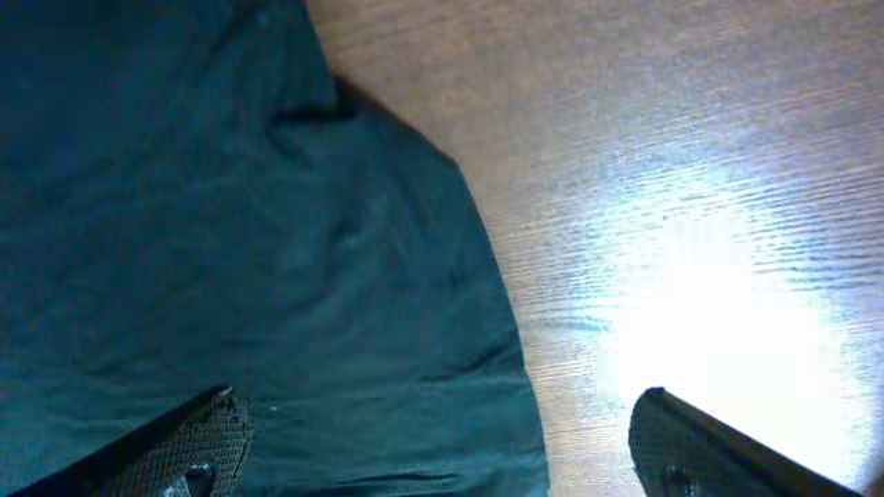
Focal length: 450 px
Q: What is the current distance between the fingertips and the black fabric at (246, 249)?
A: 18.2 cm
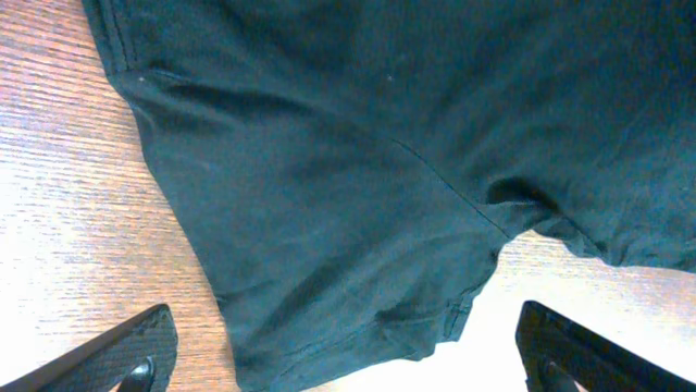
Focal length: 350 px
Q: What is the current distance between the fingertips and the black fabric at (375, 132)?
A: 7.9 cm
